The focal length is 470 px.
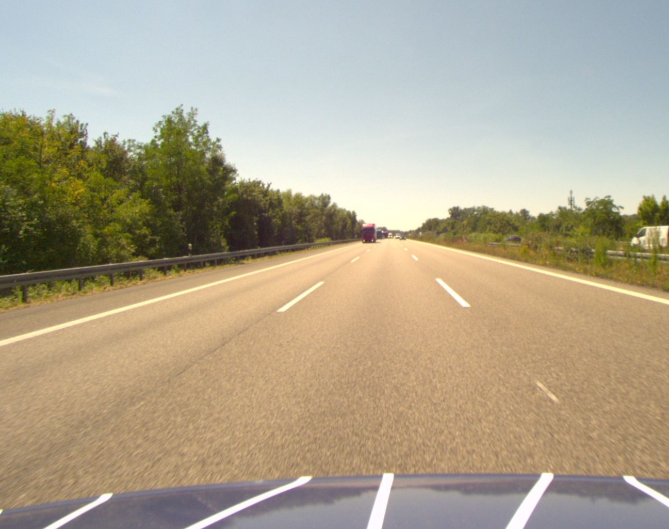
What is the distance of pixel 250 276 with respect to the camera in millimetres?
20466

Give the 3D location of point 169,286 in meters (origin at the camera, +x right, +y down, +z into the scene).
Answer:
(-5.79, 0.73, 17.87)

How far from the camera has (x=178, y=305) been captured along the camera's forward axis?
496 inches

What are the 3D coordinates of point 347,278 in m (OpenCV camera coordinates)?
(0.63, 0.49, 17.86)

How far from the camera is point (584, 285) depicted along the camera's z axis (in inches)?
493

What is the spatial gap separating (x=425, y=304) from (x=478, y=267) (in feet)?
35.1

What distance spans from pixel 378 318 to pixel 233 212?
98.5 feet

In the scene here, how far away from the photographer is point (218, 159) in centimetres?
3108

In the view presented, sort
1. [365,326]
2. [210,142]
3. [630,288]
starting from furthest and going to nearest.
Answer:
[210,142]
[630,288]
[365,326]

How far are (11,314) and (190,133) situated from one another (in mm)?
22958

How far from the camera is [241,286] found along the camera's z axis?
1648 centimetres

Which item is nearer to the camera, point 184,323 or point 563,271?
point 184,323

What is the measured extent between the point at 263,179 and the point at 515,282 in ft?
131

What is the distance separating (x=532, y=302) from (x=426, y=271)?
29.9 feet

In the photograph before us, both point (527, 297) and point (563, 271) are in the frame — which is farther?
point (563, 271)

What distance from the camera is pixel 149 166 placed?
30.8 meters

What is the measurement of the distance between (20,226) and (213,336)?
1323 cm

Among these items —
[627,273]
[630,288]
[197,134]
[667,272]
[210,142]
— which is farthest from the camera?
[197,134]

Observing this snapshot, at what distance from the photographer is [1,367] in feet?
23.3

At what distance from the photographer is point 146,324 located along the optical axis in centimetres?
998

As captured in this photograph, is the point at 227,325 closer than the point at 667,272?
Yes

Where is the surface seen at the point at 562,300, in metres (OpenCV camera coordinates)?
(5.14, 0.81, 10.02)

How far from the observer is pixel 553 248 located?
21.7 m
